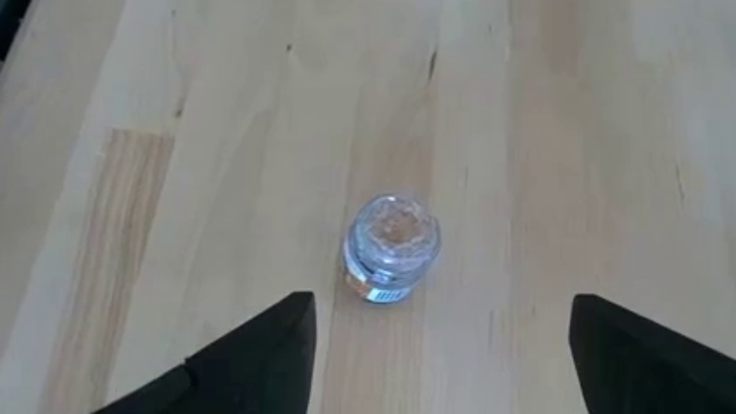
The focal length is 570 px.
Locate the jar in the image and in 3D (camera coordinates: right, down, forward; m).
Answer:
(394, 248), at (0.011, 0.018, 0.240)

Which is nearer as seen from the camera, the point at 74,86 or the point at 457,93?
the point at 74,86

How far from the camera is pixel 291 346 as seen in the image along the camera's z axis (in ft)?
0.285

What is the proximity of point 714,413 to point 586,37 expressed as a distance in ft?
1.209

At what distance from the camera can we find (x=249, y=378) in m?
0.071

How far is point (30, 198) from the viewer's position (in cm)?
28.4

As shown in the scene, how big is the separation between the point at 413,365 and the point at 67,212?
186mm

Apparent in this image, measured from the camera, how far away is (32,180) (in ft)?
0.943

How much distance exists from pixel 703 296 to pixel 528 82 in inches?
6.54

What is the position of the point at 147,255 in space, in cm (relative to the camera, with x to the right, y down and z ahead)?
(-10.7, 2.4, 28.1)

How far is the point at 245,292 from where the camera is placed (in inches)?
11.03

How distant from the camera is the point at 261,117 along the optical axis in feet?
1.052

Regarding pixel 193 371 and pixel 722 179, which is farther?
pixel 722 179

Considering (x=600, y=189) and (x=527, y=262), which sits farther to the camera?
(x=600, y=189)

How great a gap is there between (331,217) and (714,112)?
10.85 inches

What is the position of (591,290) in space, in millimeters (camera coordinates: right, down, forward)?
(125, 47, 309)

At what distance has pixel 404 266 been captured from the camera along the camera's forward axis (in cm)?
24.1

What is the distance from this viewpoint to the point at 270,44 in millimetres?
342
